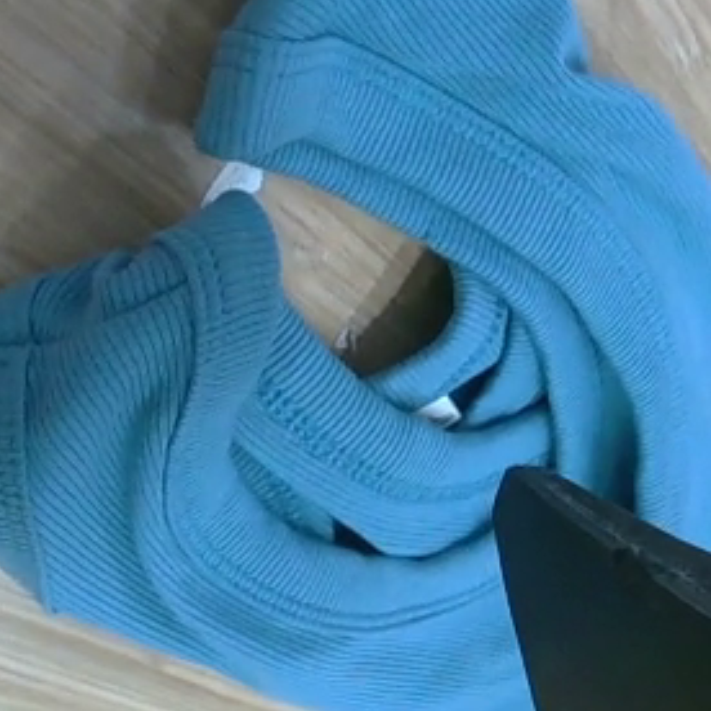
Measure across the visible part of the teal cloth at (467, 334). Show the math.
Actual size ≈ 16.3 cm
Opposite edges: (85, 620), (698, 162)
Size in pixels = sqrt((698 - 85)^2 + (620 - 162)^2) = 765 px
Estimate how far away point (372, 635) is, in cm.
23.2
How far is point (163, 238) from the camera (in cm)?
16.0
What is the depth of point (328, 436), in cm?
20.7
